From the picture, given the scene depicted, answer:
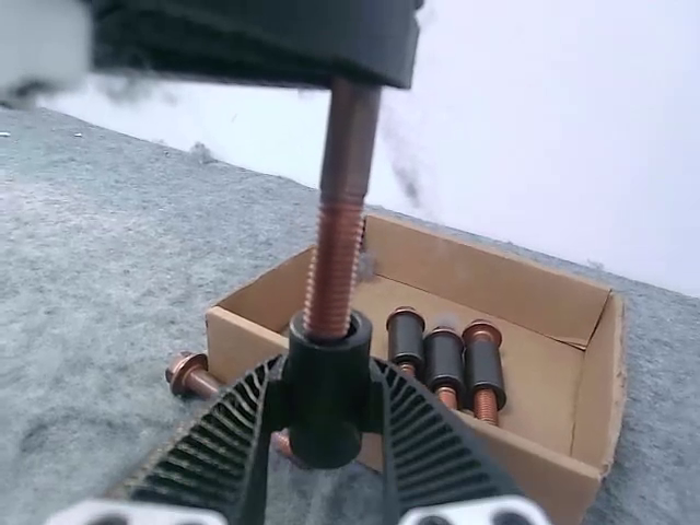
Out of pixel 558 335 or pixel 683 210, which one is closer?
pixel 558 335

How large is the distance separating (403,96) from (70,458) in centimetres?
37.4

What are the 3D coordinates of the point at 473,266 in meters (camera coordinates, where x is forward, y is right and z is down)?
(0.306, 0.070, 0.002)

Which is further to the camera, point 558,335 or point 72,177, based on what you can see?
point 72,177

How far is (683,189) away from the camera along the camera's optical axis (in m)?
0.378

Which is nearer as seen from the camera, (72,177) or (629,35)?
(629,35)

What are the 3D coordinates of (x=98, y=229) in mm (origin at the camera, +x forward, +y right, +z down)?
(352, -186, -24)

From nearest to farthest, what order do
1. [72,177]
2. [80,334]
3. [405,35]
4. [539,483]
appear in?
[405,35] < [539,483] < [80,334] < [72,177]

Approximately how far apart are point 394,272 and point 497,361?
0.352 feet

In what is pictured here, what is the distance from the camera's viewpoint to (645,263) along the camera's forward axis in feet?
1.335

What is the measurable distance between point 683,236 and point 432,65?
24.5 cm

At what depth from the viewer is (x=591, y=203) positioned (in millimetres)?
410

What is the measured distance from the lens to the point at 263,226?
1.308 ft

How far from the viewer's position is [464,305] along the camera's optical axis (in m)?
0.315

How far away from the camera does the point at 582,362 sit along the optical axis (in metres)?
0.278

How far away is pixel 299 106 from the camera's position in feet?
1.609

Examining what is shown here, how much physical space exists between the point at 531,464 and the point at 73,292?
0.247 meters

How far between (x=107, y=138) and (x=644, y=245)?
0.572 meters

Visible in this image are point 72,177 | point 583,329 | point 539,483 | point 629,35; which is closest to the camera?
point 539,483

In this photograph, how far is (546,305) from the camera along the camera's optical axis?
29.1cm

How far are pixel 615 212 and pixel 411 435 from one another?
0.376 meters

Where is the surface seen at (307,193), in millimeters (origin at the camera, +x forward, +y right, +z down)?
(493, -53, -70)

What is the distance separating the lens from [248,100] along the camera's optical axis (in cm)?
51.2
